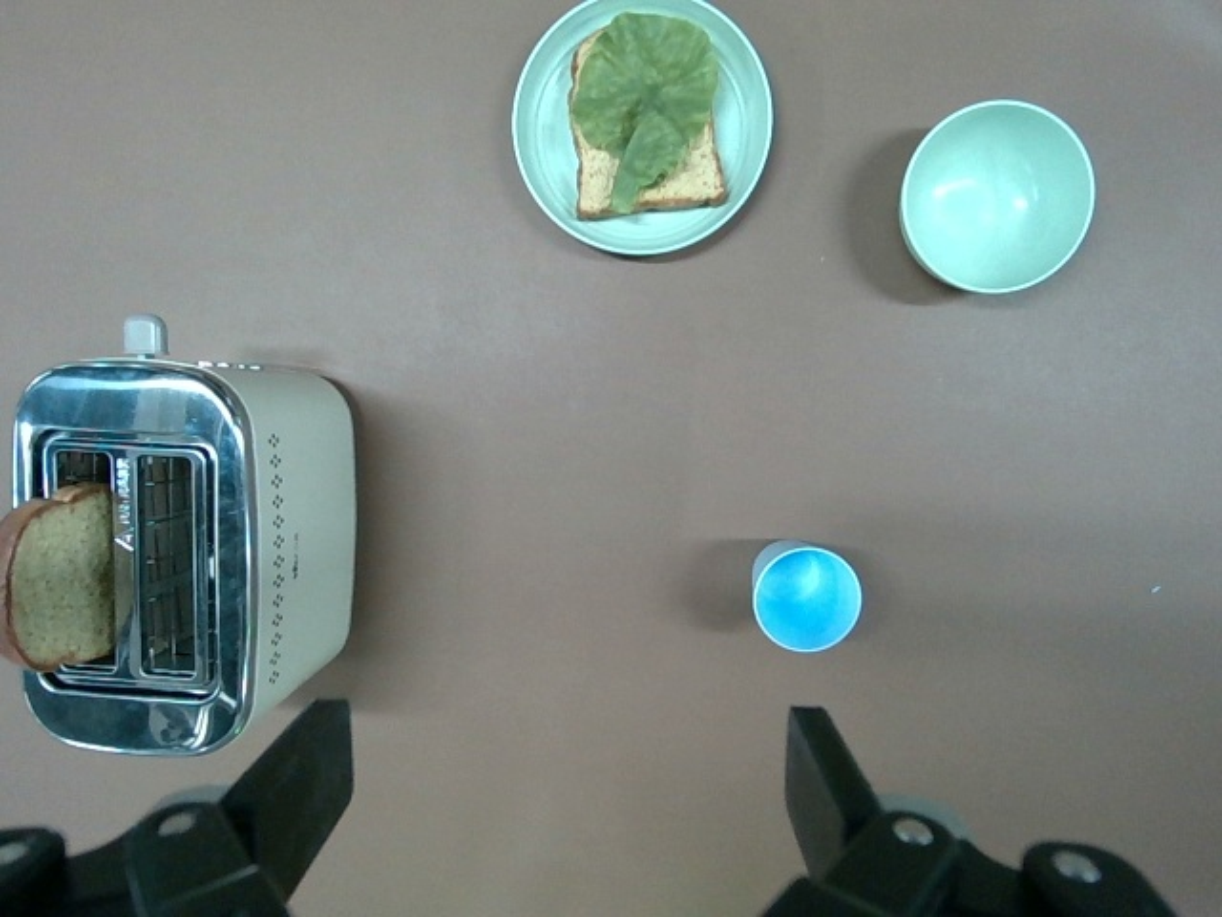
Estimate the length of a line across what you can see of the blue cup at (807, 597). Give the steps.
True span ≈ 8.0 cm
Edge pixels: (753, 597), (860, 597)
Apparent span = 860 - 753 = 107 px
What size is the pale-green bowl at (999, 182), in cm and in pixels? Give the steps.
True span ≈ 13.6 cm
Edge pixels: (907, 167), (1087, 226)
Apparent span = √((1087 - 907)² + (226 - 167)²) = 189 px
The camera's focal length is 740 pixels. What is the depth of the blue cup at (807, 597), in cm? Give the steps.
Distance = focal length · true span / apparent span = 740 · 8.0 / 107 = 55.3 cm
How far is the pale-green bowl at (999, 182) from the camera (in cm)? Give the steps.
Distance = focal length · true span / apparent span = 740 · 13.6 / 189 = 53.2 cm
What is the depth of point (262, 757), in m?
0.128
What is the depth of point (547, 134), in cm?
58.1
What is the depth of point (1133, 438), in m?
0.590
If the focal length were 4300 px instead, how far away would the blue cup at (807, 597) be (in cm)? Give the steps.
Distance = focal length · true span / apparent span = 4300 · 8.0 / 107 = 321.5 cm
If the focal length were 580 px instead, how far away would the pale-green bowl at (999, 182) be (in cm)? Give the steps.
Distance = focal length · true span / apparent span = 580 · 13.6 / 189 = 41.7 cm
